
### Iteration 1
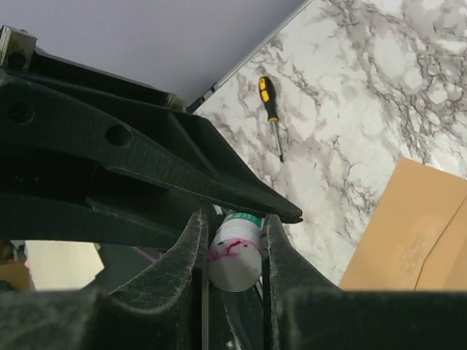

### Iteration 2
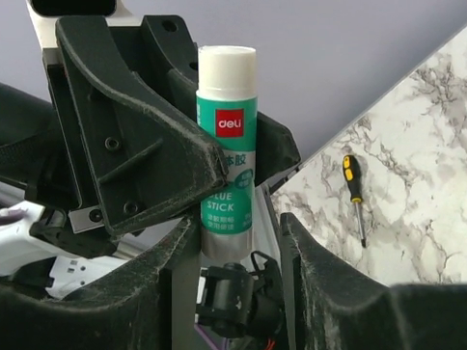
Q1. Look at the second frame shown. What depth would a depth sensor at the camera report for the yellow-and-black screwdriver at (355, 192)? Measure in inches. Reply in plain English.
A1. The depth is 22.4 inches.

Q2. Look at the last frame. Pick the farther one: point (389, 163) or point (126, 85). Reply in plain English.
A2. Point (389, 163) is deeper.

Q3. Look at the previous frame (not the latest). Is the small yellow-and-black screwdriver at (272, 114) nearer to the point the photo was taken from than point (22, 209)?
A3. no

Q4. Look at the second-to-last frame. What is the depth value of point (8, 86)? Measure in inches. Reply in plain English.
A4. About 4.9 inches.

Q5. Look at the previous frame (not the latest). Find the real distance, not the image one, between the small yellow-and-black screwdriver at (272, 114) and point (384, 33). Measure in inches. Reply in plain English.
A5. Somewhere around 8.3 inches.

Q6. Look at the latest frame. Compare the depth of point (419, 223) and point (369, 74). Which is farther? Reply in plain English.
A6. point (369, 74)

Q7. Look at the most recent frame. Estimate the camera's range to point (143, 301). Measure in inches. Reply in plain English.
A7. 2.8 inches from the camera.

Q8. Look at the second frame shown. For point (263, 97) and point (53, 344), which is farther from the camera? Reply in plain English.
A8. That's point (263, 97).

